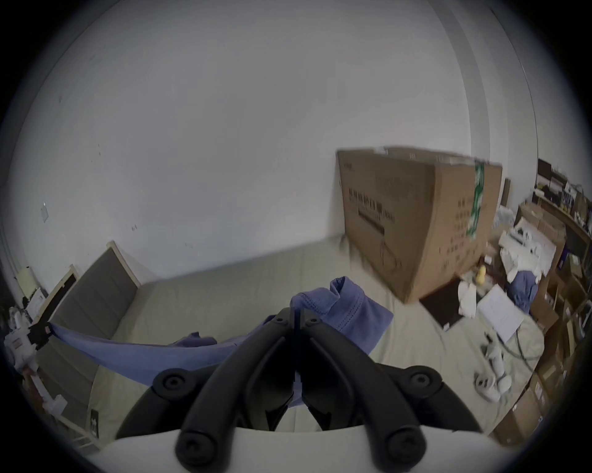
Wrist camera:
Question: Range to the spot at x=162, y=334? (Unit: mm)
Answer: 552

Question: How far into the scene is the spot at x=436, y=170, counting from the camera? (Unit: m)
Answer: 0.294

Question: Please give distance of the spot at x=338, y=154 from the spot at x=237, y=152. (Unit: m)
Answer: 0.499

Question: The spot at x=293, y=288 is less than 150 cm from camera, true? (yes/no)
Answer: yes

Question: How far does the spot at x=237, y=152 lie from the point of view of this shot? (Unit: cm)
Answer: 73.5

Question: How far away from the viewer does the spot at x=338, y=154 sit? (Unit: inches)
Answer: 32.1

